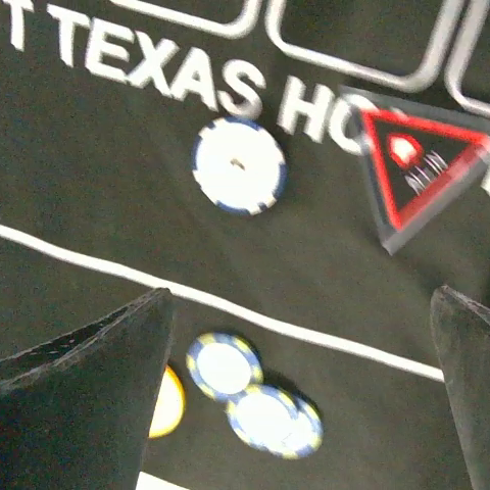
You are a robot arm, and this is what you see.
Operator: Which half of the frame is the better place to drop a tool that must not touch the yellow disc at pixel [170, 408], right or left?
Robot: right
Operator: If x runs from the photo's left edge rightward, is the yellow disc at pixel [170, 408]'s x minus the red-black triangle marker at pixel [427, 152]'s x positive?
Robot: no
Operator: Between the red-black triangle marker at pixel [427, 152] and the blue-and-white chip at pixel [240, 167], which would min() with key set to pixel x return, the blue-and-white chip at pixel [240, 167] or the red-black triangle marker at pixel [427, 152]?
Robot: the blue-and-white chip
Operator: In pixel coordinates with the origin at the top-left and y increasing downward, which has the smaller y value: the yellow disc at pixel [170, 408] or the red-black triangle marker at pixel [427, 152]?
Robot: the red-black triangle marker
